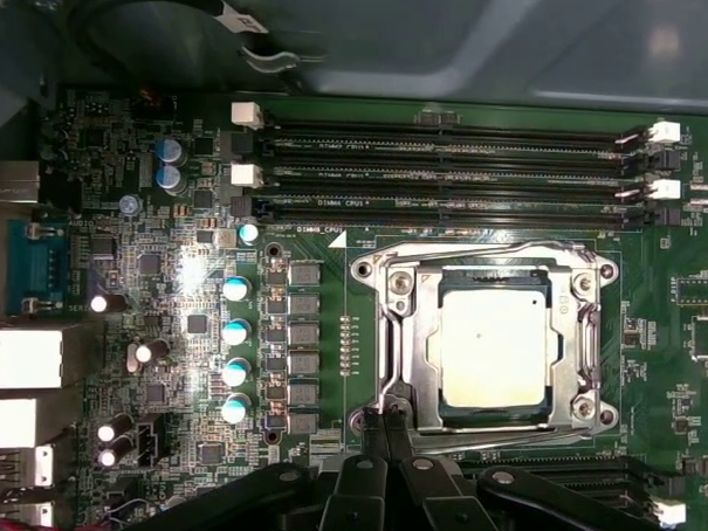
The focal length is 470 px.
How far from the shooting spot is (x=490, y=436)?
0.171 m

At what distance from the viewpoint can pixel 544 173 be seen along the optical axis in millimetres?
176

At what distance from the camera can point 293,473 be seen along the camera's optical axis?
10.4 cm

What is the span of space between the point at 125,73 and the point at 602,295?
0.603ft

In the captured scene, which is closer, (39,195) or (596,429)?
(39,195)

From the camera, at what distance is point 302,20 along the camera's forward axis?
133 mm

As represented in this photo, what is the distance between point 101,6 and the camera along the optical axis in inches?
4.20

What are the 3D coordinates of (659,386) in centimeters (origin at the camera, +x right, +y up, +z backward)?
(12.1, -4.8, -18.0)

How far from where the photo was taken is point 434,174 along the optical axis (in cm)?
17.3

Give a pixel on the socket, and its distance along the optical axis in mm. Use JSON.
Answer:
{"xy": [492, 340], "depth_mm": 167}

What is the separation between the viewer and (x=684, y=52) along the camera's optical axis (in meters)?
0.139

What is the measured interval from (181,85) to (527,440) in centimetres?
18.2

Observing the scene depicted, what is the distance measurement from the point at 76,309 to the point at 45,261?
0.019m

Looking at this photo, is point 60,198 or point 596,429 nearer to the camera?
point 60,198

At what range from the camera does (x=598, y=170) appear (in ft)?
0.578

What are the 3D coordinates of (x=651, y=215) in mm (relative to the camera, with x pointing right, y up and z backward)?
(108, 18, -166)

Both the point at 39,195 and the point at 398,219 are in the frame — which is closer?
the point at 39,195

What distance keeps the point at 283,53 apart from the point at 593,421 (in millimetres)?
170
